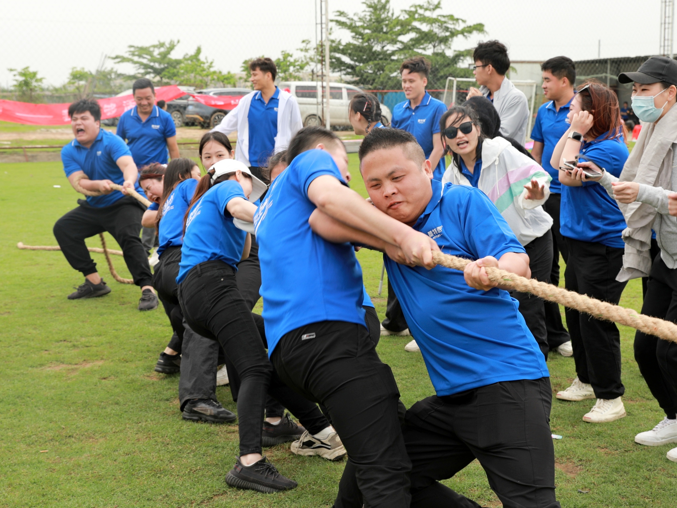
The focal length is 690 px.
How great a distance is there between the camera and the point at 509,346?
222 cm

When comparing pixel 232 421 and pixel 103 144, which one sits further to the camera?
pixel 103 144

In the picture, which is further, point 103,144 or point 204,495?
point 103,144

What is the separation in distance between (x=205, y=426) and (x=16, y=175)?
14804 millimetres

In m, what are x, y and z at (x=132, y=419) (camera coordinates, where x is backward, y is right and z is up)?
(-4.18, -1.23, -0.99)

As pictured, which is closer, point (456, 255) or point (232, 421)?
point (456, 255)

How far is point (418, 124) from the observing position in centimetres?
661

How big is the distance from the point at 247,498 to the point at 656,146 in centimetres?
257

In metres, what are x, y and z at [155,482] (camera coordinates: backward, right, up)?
(-3.37, -0.88, -1.10)

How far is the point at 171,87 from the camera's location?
69.8ft

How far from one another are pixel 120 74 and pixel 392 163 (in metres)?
39.0

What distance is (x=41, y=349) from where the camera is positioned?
5581 millimetres

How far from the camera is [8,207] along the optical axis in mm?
12355

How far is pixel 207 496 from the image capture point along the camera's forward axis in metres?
3.23

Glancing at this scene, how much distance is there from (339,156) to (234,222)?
3.63 feet

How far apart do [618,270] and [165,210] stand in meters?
2.88

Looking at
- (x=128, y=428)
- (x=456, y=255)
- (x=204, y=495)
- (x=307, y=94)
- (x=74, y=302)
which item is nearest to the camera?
(x=456, y=255)

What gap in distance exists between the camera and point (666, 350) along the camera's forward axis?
325 centimetres

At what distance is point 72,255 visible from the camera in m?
7.11

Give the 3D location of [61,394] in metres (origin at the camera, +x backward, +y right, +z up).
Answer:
(-4.60, -1.81, -0.92)

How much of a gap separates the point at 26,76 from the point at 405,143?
23.6m

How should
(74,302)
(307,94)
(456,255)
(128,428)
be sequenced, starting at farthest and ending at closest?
(307,94)
(74,302)
(128,428)
(456,255)

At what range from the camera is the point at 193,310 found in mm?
3634
